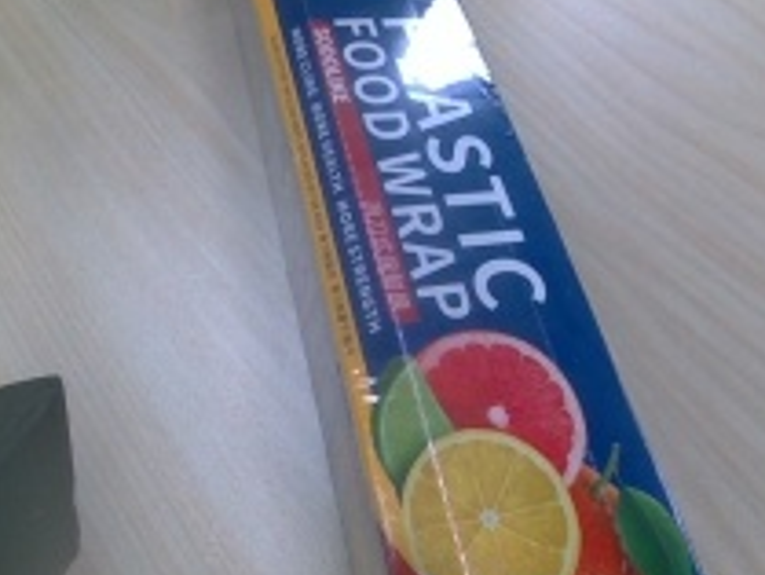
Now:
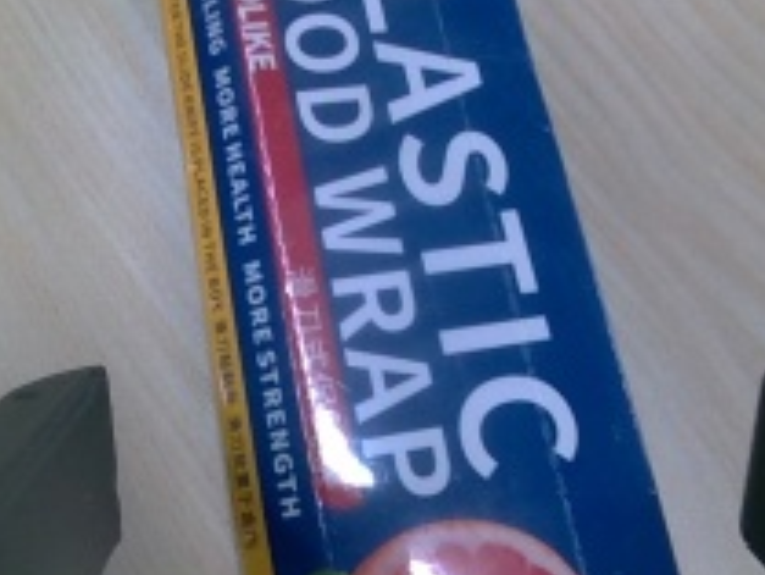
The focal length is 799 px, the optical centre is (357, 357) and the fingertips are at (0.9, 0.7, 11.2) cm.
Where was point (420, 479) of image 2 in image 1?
[449, 310]
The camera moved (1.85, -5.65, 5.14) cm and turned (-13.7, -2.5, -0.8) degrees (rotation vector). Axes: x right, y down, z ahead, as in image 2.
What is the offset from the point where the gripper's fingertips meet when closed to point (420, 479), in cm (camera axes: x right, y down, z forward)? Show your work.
Match in image 1: (449, 310)
Lens distortion: small
Corrected for the turn = (449, 310) rotated by (13.7, 2.5, 0.8) degrees = (492, 112)
Disparity in y = 112 − 479 = -367 px
Pixels from centre = 112 − 357 = -245 px
Depth = (focal length × move down − pixels from centre × move ahead) / disparity = (799 × (-5.65) − (-245) × 5.14) / (-367) = (-4514.35 − (-1259.3)) / (-367) = -3255.05 / (-367) = 8.9 cm
Right of the camera = (x − centre x) × depth / focal length = (420 − 357) × 8.9 / 799 = 0.7 cm
Down from the camera = (y − centre y) × depth / focal length = (479 − 357) × 8.9 / 799 = 1.4 cm
Offset = (right, down, depth) − fingertips = (0.7, 1.4, 8.9) − (0.9, 0.7, 11.2) = (-0.2, 0.7, -2.3) cm
Would the fingertips close on that exact spot? yes
